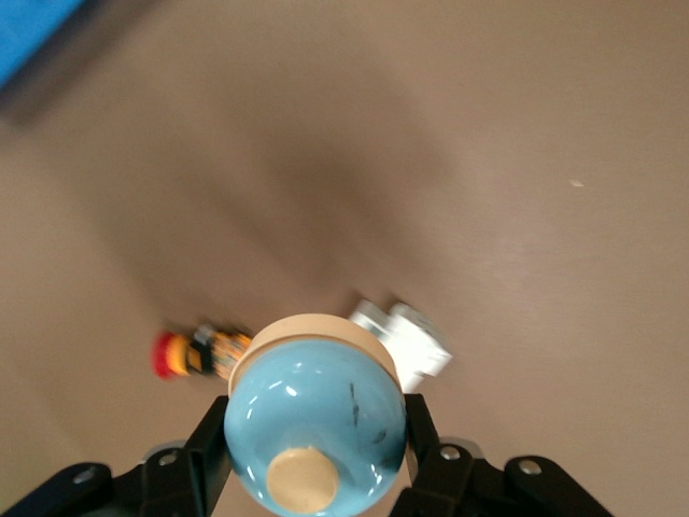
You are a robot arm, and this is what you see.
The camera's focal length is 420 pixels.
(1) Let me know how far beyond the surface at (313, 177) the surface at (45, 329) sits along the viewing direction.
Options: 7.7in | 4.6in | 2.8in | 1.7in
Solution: 2.8in
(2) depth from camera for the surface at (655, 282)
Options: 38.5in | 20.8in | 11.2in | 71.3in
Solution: 11.2in
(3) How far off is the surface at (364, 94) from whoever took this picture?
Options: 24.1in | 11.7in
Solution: 11.7in
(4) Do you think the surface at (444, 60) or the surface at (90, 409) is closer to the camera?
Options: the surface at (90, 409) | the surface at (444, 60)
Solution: the surface at (444, 60)
